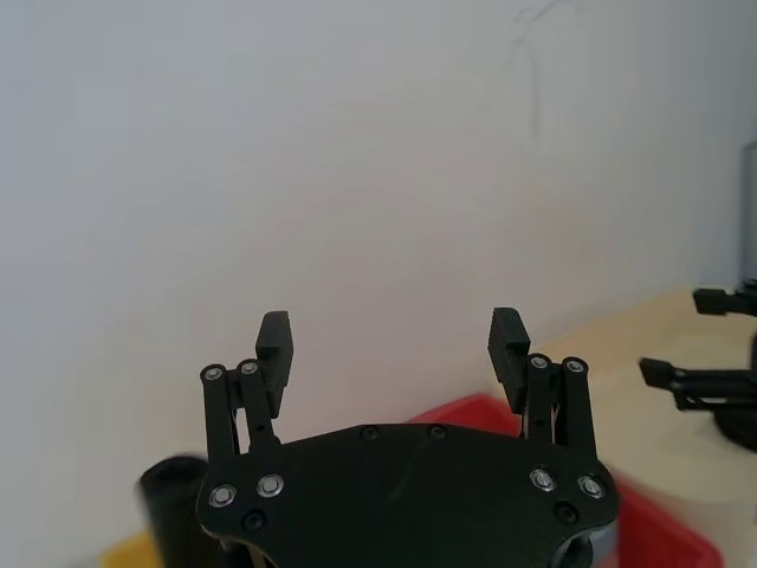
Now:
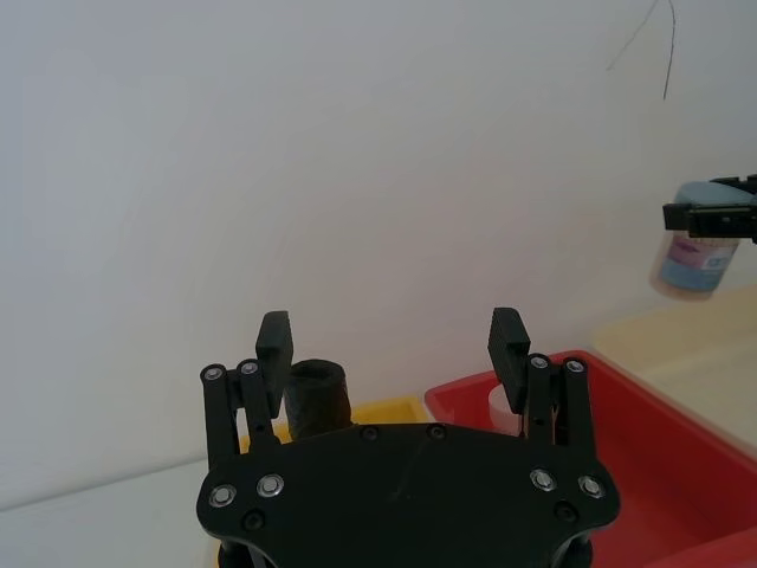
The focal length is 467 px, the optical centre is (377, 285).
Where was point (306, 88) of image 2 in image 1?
[167, 126]
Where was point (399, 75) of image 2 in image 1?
[273, 111]
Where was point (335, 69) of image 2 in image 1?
[199, 105]
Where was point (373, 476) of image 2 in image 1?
on the gripper
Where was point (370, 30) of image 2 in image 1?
[237, 63]
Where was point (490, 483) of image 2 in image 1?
on the gripper
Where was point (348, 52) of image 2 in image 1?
[213, 87]
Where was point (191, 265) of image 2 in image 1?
[32, 336]
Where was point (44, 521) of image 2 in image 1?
out of view
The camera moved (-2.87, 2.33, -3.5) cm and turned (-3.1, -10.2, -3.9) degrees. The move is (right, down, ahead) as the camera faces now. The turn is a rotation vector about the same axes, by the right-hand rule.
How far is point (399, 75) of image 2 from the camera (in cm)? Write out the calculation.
In image 1: (273, 111)
Lens distortion: small
Corrected for the turn = (273, 111) rotated by (3.1, 10.2, 3.9) degrees = (369, 82)
Parallax in x = 369 − 399 = -30 px
Pixels from centre = 369 − 377 = -8 px
Depth = (focal length × move right − pixels from centre × move ahead) ÷ parallax = (467 × (-2.87) − (-8) × (-3.5)) ÷ (-30) = (-1340.29 − 28) ÷ (-30) = -1368.29 ÷ (-30) = 45.6 cm
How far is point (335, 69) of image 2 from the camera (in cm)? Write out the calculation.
In image 1: (199, 105)
Lens distortion: small
Corrected for the turn = (199, 105) rotated by (3.1, 10.2, 3.9) degrees = (299, 76)
Parallax in x = 299 − 335 = -36 px
Pixels from centre = 299 − 377 = -78 px
Depth = (focal length × move right − pixels from centre × move ahead) ÷ parallax = (467 × (-2.87) − (-78) × (-3.5)) ÷ (-36) = (-1340.29 − 273) ÷ (-36) = -1613.29 ÷ (-36) = 44.8 cm
